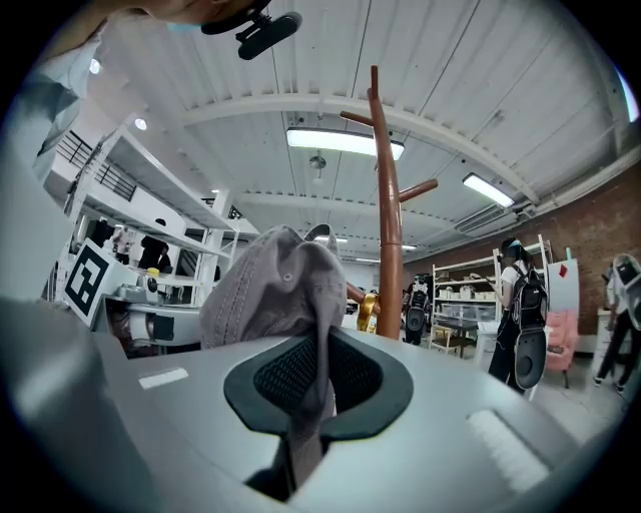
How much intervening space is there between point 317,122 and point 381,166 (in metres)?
1.64

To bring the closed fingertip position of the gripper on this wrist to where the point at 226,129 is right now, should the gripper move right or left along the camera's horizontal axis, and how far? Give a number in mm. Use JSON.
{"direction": "left", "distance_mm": 1255}

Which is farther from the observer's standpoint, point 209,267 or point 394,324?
point 209,267

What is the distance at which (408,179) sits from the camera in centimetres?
212.6

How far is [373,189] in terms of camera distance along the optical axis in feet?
8.34

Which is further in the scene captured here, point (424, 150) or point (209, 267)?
point (209, 267)

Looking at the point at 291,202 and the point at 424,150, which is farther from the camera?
the point at 291,202

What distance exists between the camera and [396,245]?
0.640 ft

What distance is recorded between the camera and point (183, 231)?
3402 millimetres

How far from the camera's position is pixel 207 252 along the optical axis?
1.98 m

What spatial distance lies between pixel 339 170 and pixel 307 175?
548mm

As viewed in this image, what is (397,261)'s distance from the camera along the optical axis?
0.19 metres

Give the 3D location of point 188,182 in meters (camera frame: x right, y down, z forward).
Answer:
(-3.613, -1.912, 3.097)

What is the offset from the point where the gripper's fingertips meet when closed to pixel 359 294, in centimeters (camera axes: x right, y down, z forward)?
(5.6, 0.1, 8.7)

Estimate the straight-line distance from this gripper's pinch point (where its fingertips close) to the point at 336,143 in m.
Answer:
1.68

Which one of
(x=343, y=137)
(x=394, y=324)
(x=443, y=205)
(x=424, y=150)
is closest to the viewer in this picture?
(x=394, y=324)

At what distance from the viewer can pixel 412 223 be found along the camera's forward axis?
349.4cm

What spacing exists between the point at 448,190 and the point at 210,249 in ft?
12.66

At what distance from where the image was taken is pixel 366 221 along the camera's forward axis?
12.462ft

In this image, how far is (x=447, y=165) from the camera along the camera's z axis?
1623 mm

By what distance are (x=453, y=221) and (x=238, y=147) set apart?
185.83 inches

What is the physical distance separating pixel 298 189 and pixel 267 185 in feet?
2.05

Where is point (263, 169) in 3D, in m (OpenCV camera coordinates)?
(-0.991, -1.424, 2.301)

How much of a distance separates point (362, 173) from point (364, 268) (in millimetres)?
3430

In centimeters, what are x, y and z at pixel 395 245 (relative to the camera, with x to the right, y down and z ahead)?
(10.0, -1.0, 19.5)

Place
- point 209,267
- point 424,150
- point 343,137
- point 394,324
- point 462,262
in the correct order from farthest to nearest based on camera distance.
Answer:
point 462,262
point 209,267
point 424,150
point 343,137
point 394,324

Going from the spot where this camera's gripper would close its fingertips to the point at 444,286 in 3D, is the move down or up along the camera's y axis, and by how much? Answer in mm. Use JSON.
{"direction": "down", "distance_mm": 886}
